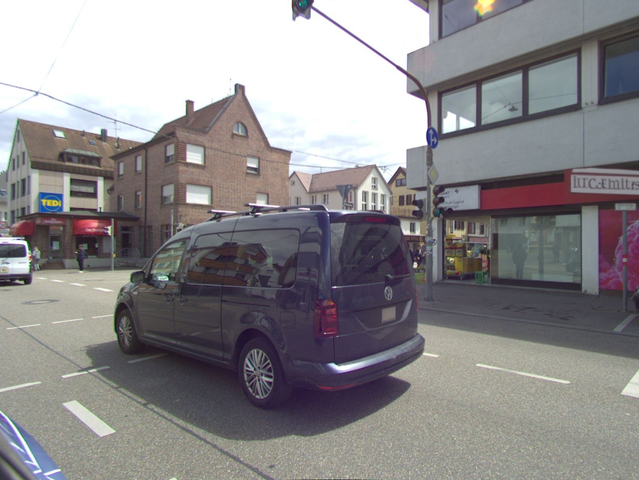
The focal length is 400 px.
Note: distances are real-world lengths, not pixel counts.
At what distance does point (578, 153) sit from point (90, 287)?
680 inches

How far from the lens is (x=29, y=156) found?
4300 centimetres

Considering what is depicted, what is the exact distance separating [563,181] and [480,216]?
3009 millimetres

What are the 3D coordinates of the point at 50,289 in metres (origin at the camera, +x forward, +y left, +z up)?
(14.89, 9.73, -1.74)

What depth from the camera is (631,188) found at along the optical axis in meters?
8.69

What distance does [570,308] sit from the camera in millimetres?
9232

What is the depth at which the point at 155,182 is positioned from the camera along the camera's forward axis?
3176 centimetres

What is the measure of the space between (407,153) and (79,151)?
45687mm

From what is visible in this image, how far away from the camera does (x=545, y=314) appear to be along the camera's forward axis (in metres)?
8.44

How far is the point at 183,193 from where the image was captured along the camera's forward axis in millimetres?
29361

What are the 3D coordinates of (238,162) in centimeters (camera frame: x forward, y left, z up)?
(3272, 654, 611)

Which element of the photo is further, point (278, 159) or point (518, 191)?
point (278, 159)

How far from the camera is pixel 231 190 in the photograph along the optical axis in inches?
1269

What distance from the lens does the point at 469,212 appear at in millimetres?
13931

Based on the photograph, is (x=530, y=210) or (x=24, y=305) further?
(x=530, y=210)

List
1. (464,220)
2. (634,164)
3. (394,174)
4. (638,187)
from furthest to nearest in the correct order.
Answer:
(394,174)
(464,220)
(634,164)
(638,187)

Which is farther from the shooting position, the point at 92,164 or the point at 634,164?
the point at 92,164

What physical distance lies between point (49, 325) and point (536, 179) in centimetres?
1328

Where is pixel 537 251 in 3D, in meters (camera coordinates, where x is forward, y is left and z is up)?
(12.55, -7.05, -0.34)

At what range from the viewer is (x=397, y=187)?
57.6 metres

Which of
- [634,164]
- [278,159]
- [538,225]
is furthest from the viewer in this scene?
[278,159]

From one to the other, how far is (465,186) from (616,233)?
14.9 ft

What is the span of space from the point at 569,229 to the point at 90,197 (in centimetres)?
4897
